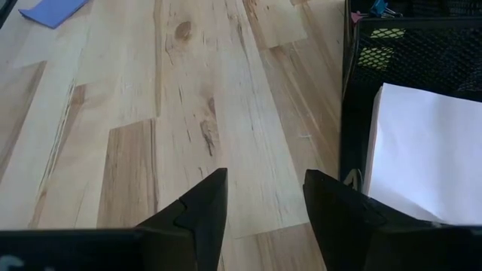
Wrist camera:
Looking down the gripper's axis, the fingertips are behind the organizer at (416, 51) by 44 mm.
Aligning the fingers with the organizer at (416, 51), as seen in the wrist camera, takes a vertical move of 52 mm up.
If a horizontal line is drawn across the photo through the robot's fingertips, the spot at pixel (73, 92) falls above it.
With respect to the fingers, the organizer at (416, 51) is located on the right.
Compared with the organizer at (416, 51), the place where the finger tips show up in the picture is lower.
